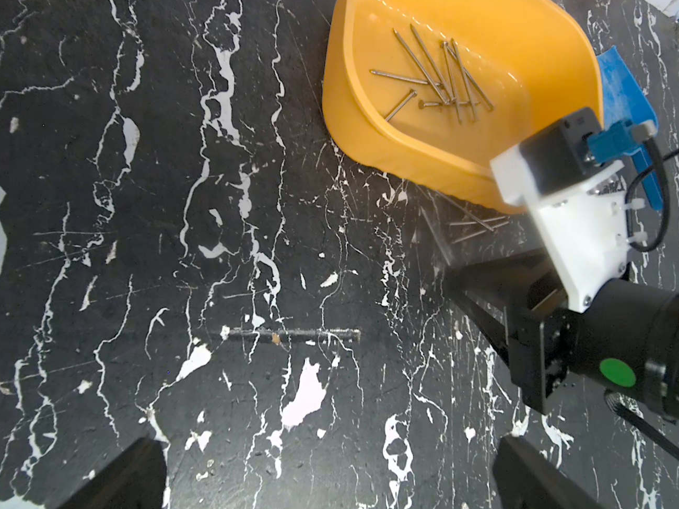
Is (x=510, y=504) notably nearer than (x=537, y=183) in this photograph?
Yes

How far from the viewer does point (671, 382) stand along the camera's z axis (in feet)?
0.572

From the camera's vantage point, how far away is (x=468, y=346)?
0.292 metres

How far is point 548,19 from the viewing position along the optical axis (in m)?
0.296

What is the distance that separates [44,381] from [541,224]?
0.273 m

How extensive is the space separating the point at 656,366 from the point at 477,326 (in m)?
0.127

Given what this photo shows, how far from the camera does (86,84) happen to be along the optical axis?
198 millimetres

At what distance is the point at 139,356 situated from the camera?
19.1cm

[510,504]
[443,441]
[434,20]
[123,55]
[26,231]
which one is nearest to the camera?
[510,504]

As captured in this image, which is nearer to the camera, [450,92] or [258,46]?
[258,46]

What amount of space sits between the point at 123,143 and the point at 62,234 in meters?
0.058

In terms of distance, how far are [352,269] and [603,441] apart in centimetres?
31.3

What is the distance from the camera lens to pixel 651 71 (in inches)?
19.42

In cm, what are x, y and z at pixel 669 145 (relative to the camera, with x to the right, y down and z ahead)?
(44.9, -13.8, 48.8)

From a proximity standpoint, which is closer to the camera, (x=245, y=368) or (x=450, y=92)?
(x=245, y=368)

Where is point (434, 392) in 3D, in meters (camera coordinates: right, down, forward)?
(0.073, 0.100, 0.272)

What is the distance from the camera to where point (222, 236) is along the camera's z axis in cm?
21.9

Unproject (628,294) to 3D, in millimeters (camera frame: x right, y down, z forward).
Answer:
(160, 21, 197)

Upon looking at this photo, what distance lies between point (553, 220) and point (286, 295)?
163mm

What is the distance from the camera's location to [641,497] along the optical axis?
0.363m

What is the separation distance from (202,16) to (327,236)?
0.160 meters

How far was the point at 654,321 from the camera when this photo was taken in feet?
0.596

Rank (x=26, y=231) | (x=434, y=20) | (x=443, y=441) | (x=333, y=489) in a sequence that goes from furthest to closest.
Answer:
(x=434, y=20) → (x=443, y=441) → (x=333, y=489) → (x=26, y=231)
